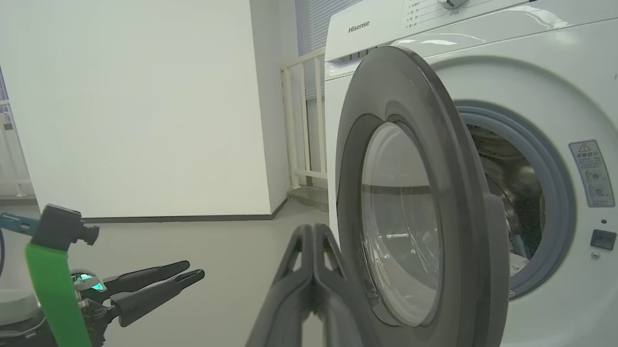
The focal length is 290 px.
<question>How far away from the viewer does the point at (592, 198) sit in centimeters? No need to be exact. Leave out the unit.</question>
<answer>33</answer>
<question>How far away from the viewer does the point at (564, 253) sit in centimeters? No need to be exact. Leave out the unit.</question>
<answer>37</answer>
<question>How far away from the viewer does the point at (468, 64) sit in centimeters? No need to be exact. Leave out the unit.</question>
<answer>41</answer>
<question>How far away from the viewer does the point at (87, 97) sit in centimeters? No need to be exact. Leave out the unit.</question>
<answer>171</answer>
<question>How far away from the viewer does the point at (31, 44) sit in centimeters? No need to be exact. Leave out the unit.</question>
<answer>163</answer>
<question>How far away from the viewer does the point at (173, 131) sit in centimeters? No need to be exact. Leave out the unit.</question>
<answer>175</answer>
